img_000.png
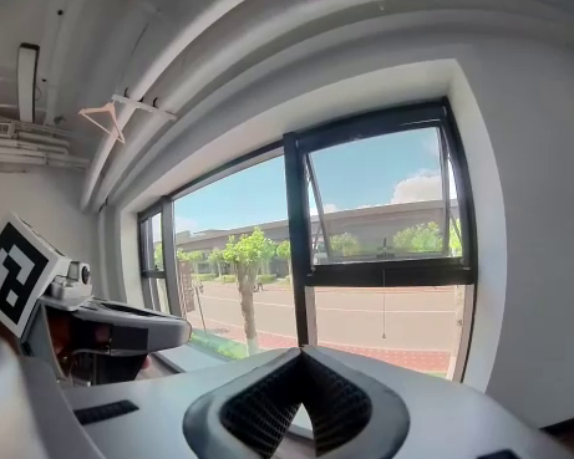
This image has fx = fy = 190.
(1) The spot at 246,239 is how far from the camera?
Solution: 1.41 meters
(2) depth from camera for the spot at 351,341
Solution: 1.01 meters
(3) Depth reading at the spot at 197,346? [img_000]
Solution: 1.77 meters
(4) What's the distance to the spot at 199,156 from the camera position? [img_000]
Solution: 1.27 meters
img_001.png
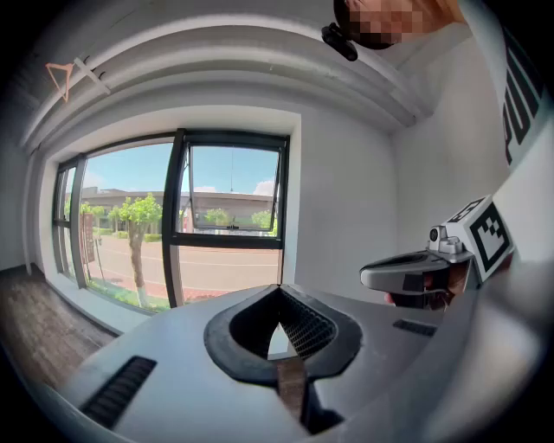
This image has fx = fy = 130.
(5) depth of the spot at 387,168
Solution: 0.92 meters
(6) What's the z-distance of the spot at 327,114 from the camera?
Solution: 0.77 meters
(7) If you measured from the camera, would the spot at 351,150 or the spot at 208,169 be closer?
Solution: The spot at 351,150
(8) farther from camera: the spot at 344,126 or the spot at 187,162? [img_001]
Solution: The spot at 187,162
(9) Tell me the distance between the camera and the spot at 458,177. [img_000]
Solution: 0.68 meters
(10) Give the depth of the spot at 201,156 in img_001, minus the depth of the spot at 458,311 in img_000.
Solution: 0.28 meters
